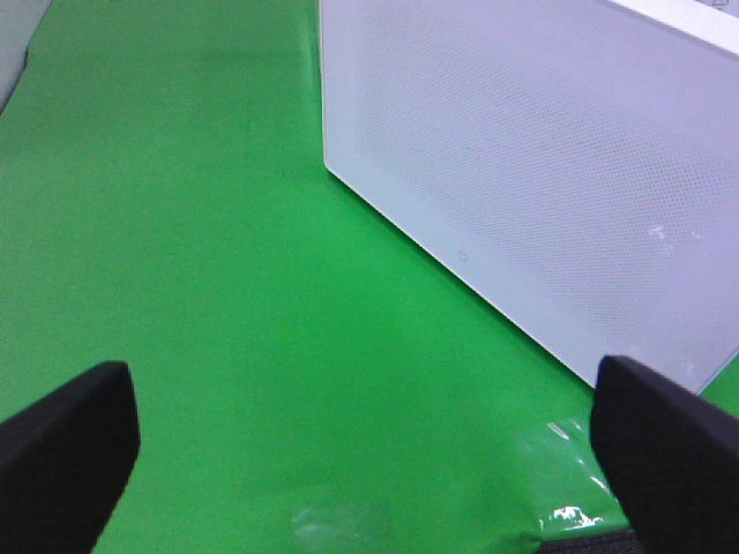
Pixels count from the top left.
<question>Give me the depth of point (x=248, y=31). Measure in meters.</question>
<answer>0.767 meters</answer>
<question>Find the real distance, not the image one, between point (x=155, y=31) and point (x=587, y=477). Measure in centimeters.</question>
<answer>72.4 centimeters</answer>
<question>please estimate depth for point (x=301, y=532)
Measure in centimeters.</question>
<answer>34.6 centimeters</answer>
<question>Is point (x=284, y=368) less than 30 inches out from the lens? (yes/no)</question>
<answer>yes</answer>
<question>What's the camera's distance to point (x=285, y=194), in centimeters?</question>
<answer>55.2 centimeters</answer>
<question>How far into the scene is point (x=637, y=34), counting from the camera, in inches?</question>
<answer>10.3 inches</answer>
